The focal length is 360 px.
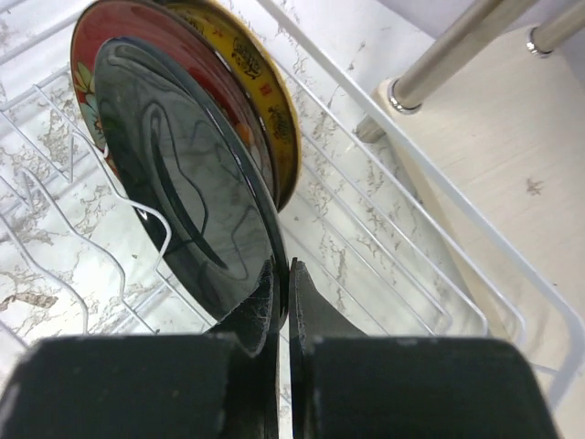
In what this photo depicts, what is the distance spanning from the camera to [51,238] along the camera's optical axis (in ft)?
0.86

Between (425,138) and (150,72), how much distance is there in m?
0.20

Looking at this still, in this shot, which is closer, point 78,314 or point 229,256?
point 229,256

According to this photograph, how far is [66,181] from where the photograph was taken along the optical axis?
0.892 feet

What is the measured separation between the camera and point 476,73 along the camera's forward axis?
30.0cm

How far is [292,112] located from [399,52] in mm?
242

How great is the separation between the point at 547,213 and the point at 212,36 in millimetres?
286

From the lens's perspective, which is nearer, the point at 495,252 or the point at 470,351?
the point at 470,351

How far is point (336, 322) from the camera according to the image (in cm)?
8.5

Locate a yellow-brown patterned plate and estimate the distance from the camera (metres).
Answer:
[267,102], 0.188 metres

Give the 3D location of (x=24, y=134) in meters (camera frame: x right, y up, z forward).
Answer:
(-0.203, 0.065, 0.270)

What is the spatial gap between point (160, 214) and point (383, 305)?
0.20 m

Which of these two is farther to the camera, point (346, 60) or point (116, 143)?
point (346, 60)

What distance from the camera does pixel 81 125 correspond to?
283mm

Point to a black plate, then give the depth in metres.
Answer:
[183, 183], 0.190 metres

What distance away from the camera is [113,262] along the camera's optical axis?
26.6 centimetres

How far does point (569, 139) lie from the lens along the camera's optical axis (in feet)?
1.02

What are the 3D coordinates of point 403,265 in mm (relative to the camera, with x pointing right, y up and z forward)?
(102, -41, 322)

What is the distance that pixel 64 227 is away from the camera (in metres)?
0.27

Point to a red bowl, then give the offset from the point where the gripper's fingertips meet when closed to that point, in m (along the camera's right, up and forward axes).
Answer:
(89, 55), offset (-0.110, 0.112, 0.047)
